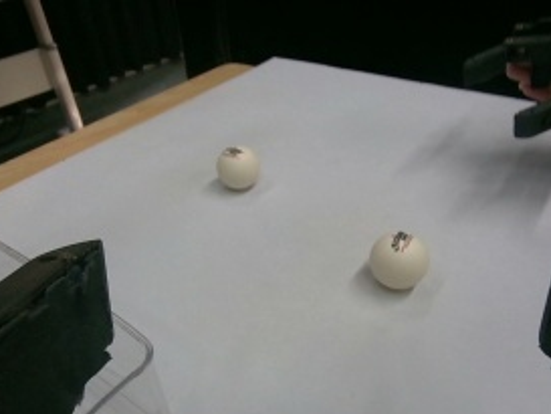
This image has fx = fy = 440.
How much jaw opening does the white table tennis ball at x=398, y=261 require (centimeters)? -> 4 cm
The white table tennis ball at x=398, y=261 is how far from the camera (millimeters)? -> 288 mm, roughly.
